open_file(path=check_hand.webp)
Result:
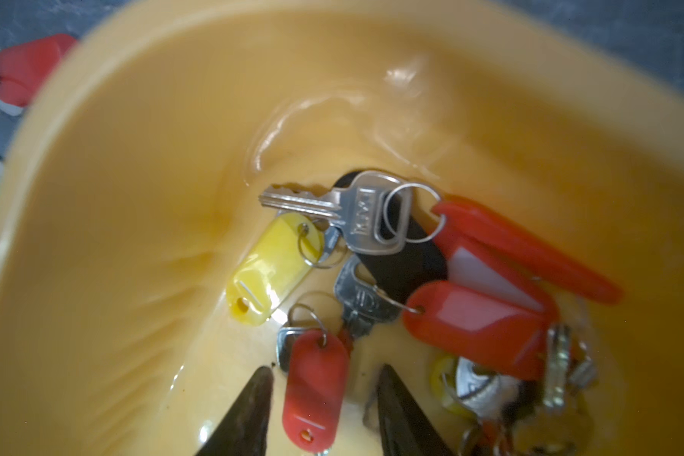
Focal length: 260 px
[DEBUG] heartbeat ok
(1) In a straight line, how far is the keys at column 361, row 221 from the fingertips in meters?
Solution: about 0.05 metres
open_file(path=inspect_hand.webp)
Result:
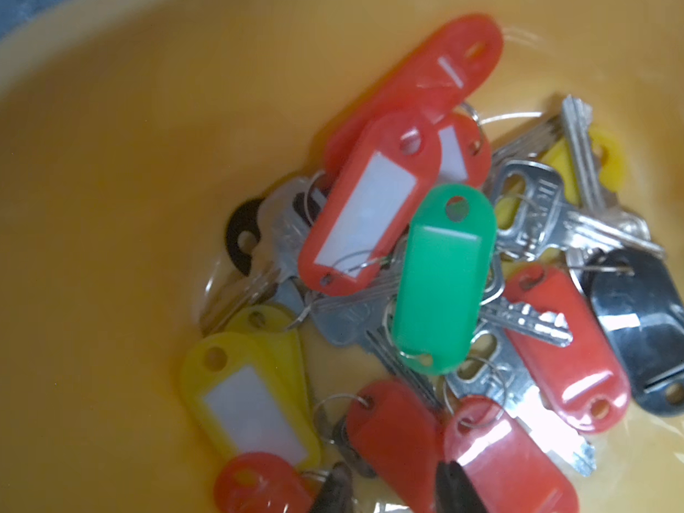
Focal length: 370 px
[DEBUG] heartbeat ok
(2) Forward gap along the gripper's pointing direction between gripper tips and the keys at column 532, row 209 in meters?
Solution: about 0.04 metres
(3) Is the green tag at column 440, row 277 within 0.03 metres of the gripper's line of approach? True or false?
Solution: false
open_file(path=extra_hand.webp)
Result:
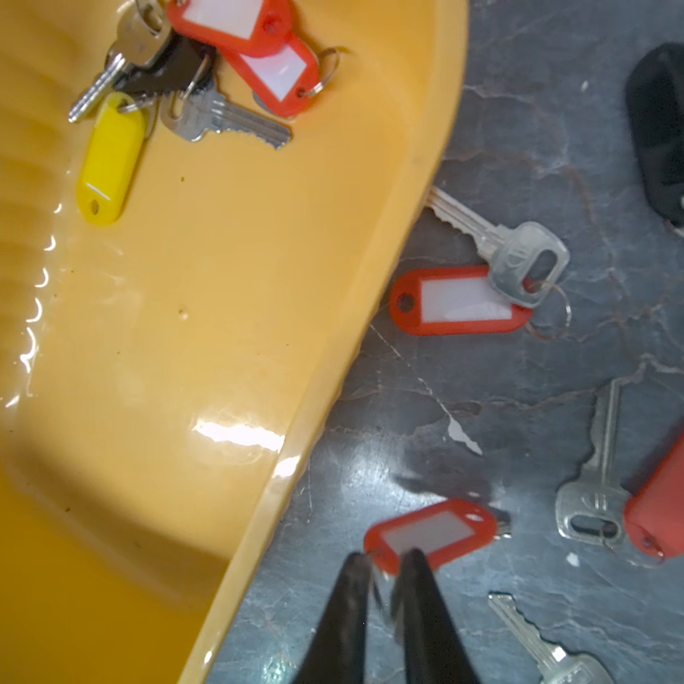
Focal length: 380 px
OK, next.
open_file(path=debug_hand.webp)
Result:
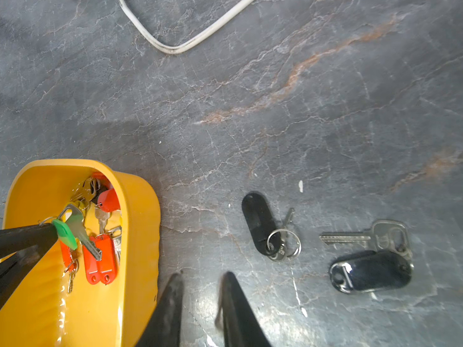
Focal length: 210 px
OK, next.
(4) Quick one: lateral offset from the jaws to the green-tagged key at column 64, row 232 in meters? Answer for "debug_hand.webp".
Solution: left: 0.13 metres
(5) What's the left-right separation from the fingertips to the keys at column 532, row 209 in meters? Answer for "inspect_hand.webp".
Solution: right: 0.04 metres
